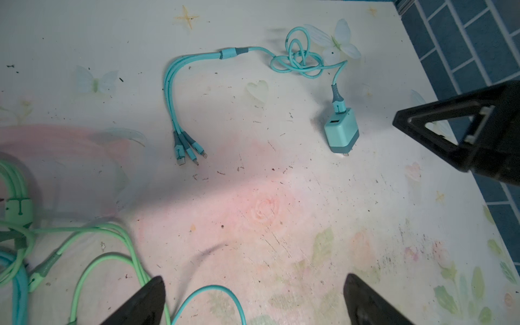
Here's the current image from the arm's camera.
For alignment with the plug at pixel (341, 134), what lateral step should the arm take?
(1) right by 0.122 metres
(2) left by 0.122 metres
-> 1
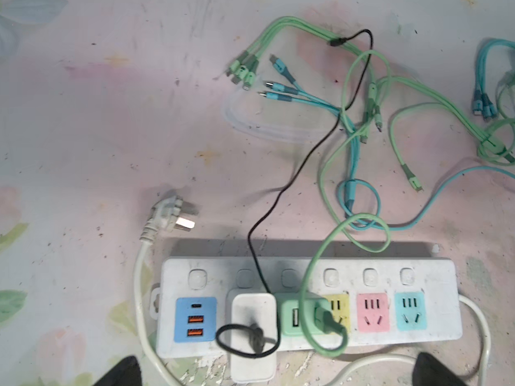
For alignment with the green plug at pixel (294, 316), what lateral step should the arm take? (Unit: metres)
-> right by 0.017 metres
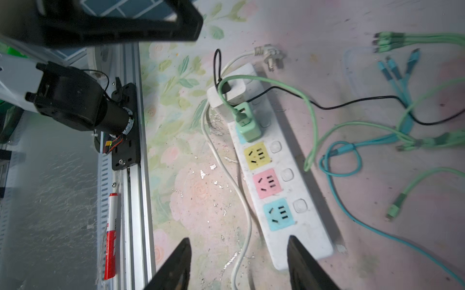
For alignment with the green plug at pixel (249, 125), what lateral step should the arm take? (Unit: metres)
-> right by 0.019 metres
